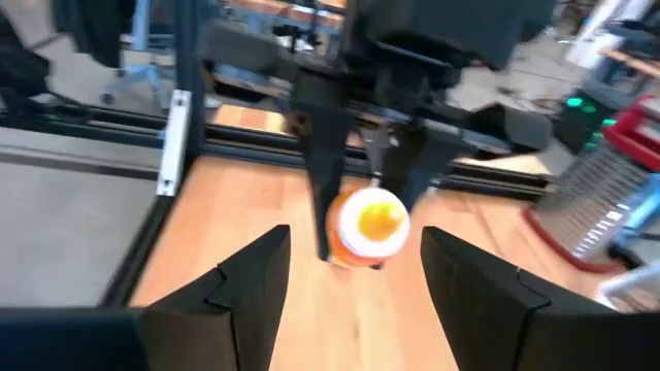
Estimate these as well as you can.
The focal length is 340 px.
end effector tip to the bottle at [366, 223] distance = 1 inch
